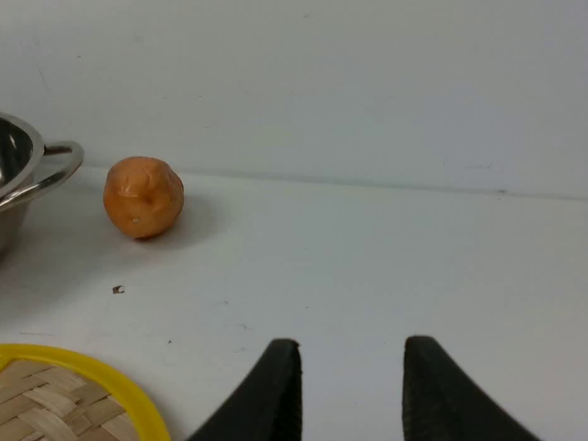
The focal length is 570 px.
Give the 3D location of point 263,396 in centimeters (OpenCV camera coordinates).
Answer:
(-0.5, 2.8, 9.1)

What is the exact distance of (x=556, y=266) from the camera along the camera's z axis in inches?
18.69

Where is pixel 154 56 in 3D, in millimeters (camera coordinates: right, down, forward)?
(-132, -155, 555)

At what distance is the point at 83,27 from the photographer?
549 mm

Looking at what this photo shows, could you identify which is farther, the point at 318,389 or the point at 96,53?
the point at 96,53

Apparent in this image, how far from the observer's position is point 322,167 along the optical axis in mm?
596

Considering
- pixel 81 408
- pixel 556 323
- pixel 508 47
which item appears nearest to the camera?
pixel 81 408

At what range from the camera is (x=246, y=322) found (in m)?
0.400

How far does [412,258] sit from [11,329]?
0.304 m

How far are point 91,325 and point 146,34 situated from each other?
28.7cm

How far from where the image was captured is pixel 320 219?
53.8 centimetres

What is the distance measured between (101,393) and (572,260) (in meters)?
0.390

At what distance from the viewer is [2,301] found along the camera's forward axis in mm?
416

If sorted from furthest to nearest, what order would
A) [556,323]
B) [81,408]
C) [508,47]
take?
[508,47] → [556,323] → [81,408]

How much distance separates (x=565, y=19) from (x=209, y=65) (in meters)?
0.328

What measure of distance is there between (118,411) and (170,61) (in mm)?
354

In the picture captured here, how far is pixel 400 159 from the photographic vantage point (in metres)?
0.582

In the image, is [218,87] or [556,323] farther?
[218,87]

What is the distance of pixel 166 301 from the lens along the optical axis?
0.420m

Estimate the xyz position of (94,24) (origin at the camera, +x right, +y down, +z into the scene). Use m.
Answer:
(-0.183, -0.181, 0.546)

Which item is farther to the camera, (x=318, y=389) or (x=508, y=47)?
(x=508, y=47)

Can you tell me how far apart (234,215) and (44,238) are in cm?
15.9

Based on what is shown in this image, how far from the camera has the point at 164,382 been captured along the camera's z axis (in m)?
0.348
